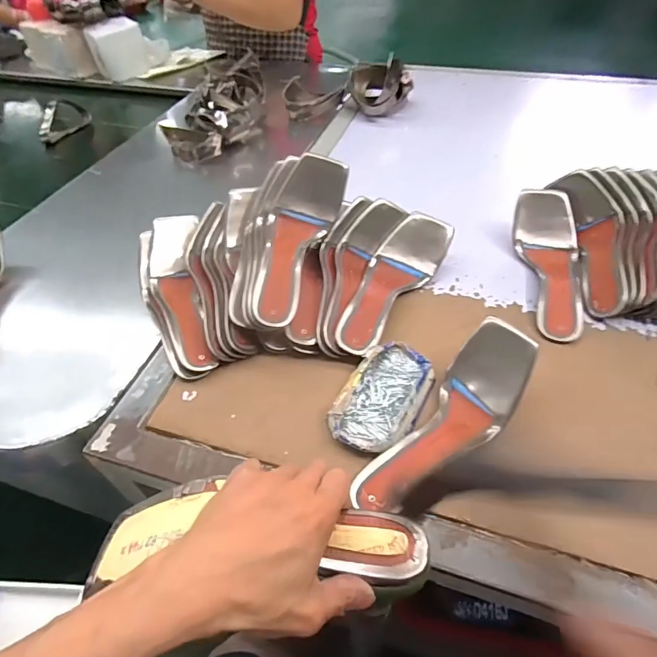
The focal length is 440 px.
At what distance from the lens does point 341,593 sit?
0.903 ft

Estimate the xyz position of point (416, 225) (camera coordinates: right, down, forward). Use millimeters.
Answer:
(119, -139, 600)

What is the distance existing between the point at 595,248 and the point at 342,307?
363 mm

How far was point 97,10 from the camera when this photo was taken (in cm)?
107.8

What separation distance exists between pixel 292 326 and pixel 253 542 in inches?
11.38

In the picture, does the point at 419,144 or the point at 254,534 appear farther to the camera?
the point at 419,144

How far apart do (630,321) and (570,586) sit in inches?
13.15

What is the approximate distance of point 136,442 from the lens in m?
0.449

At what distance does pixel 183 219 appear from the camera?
601mm

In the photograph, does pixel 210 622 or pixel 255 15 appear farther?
pixel 255 15

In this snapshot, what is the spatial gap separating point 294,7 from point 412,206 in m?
0.578

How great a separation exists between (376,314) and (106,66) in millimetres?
1096

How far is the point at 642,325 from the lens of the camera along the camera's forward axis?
0.532 meters

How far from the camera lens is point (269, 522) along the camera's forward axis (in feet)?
0.859

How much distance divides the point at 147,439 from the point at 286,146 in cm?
75.4

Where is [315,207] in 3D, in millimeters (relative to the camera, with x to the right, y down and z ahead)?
(-17, -154, 564)

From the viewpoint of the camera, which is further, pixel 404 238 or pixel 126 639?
pixel 404 238

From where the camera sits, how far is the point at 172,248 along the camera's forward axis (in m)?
0.589

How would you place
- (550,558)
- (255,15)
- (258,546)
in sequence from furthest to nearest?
(255,15) → (550,558) → (258,546)

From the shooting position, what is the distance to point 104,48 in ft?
3.668

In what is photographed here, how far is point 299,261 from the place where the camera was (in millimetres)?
521

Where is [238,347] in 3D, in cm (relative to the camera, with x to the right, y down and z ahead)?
(-10.2, 2.2, 50.6)

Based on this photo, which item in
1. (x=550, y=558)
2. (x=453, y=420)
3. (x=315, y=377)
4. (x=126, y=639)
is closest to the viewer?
(x=126, y=639)
